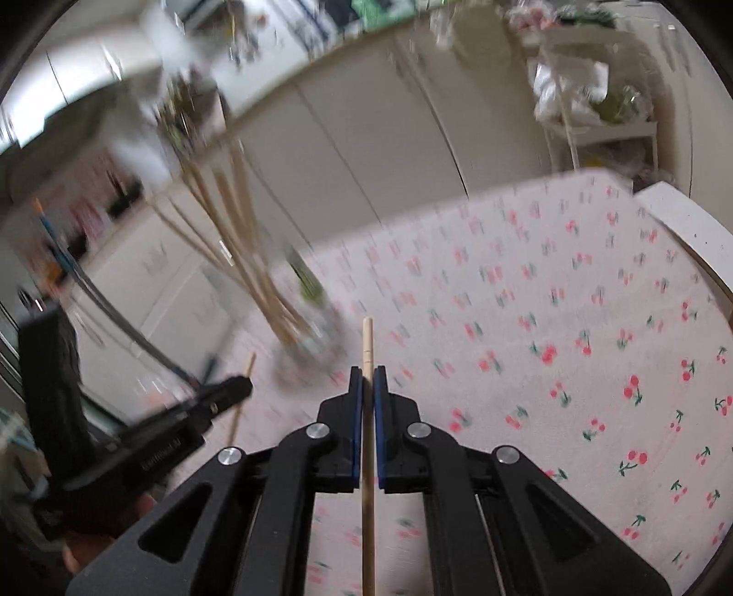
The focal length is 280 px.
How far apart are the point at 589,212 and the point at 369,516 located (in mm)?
291

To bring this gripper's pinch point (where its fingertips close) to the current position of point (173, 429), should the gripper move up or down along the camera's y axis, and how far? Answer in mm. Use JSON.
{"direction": "down", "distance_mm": 23}

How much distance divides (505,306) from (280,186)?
1.126m

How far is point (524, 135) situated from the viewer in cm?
69.6

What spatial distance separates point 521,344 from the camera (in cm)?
16.6

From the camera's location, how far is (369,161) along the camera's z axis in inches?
36.90

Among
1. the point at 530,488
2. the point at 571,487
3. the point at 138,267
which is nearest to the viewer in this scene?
the point at 530,488

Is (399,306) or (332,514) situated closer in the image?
(332,514)

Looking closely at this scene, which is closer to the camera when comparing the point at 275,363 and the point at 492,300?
the point at 492,300

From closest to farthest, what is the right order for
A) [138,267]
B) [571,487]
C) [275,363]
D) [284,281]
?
[571,487] → [284,281] → [275,363] → [138,267]

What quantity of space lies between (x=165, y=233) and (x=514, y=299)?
4.352 feet

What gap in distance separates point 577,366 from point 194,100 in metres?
1.932

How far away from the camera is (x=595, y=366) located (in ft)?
0.414

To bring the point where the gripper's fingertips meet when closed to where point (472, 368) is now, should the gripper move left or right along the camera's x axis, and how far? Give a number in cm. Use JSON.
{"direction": "right", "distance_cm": 6.8}

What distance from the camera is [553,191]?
9.29 inches

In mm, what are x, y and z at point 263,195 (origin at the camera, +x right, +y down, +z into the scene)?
(-471, -499, 1128)

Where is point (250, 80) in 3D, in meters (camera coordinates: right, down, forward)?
(-0.668, -1.285, 1.102)

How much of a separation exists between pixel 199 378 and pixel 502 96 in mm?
1572

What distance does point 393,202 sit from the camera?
1059 mm

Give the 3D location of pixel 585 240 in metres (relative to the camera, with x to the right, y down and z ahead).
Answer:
(0.184, -0.056, 0.183)

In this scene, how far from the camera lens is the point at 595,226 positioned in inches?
7.19

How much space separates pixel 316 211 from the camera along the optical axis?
115.2 cm

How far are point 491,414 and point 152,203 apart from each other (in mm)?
1392

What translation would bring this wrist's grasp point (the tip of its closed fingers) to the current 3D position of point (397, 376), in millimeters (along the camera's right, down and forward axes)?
(20, 14, 72)

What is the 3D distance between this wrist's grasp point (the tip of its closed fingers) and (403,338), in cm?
9.8

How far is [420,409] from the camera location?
0.573ft

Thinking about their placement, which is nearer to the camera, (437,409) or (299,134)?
(437,409)
